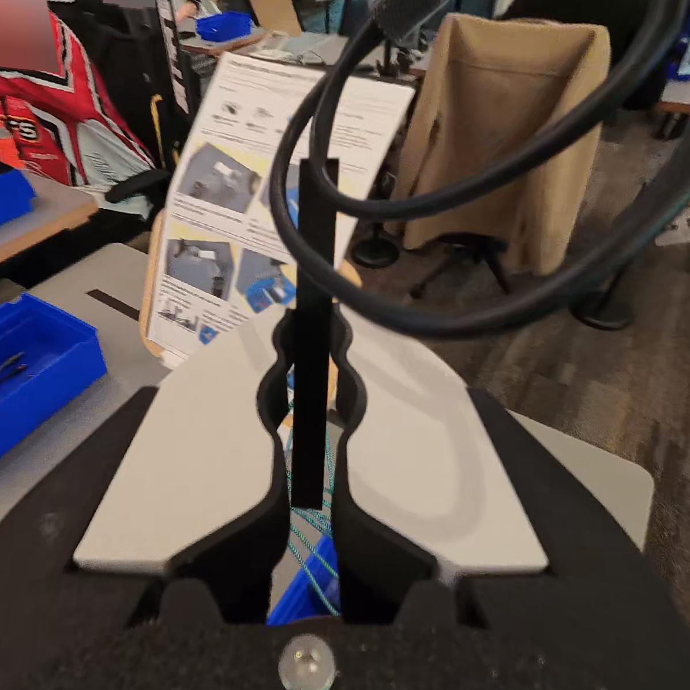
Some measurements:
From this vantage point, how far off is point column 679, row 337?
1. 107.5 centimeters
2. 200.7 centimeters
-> 2.
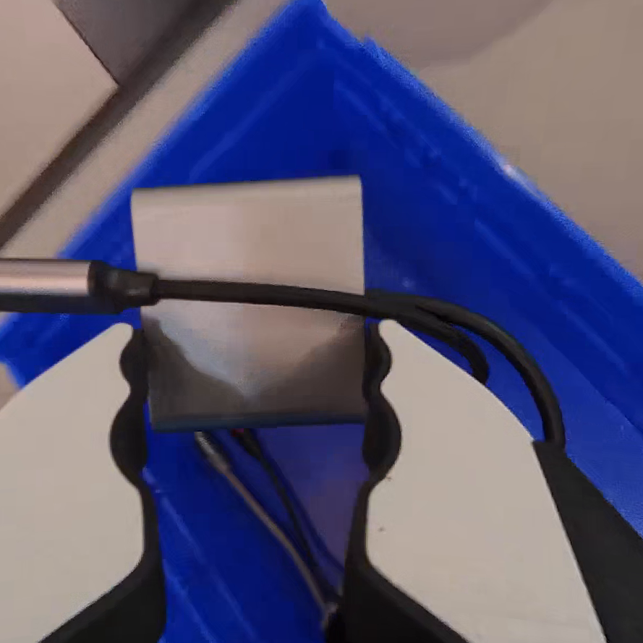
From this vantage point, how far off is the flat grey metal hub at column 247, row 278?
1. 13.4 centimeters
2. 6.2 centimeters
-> 1.
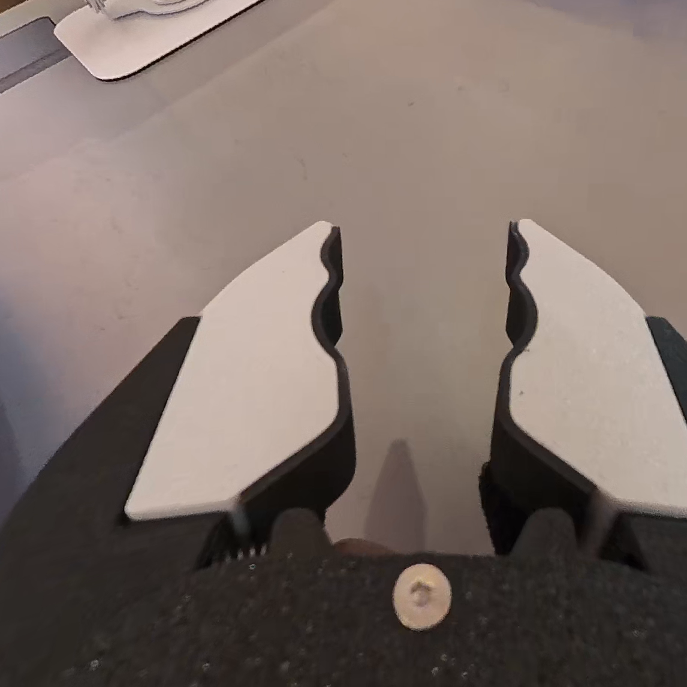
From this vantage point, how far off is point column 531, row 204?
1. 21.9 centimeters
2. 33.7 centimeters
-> 1.
